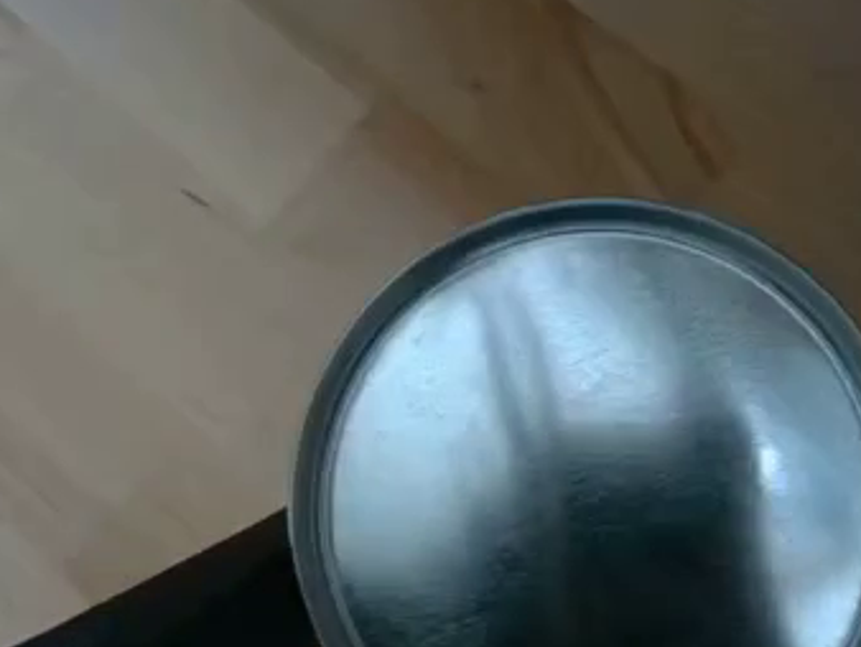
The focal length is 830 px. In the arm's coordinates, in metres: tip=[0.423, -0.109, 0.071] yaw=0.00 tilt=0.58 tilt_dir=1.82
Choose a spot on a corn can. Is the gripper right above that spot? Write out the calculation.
Corn can: pixel (604, 503)
Where the gripper would land: (609, 551)
Gap right in the picture: about 0.001 m
Gap up in the picture: about 0.004 m
Picture right, in the arm's axes = (cos(yaw), sin(yaw)) = (cos(0.00), sin(0.00)) = (1.000, 0.000)
Picture up, in the arm's axes = (-sin(yaw), cos(yaw)) = (0.000, 1.000)
Move = gap right * picture right + gap up * picture up = 0.001 * (1.000, 0.000) + 0.004 * (0.000, 1.000) = (0.001, 0.004) m
Target = tip + move = (0.423, -0.109) + (0.001, 0.004) = (0.424, -0.105) m
Distance to move = sqrt(0.001^2 + 0.004^2) = 0.004 m
Lined up (within 0.02 m)? 0.004 < 0.02, so yes
